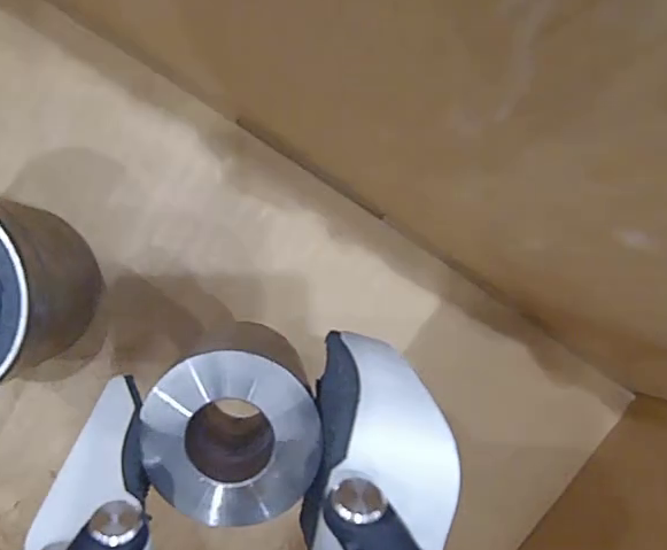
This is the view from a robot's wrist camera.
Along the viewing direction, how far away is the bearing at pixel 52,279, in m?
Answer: Approx. 0.130 m
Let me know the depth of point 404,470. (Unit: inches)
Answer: Approx. 3.3 in
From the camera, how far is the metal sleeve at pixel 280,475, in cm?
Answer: Approx. 9.7 cm
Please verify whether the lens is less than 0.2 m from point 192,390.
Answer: Yes
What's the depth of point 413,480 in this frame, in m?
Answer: Approx. 0.082 m
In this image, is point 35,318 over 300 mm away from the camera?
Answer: No
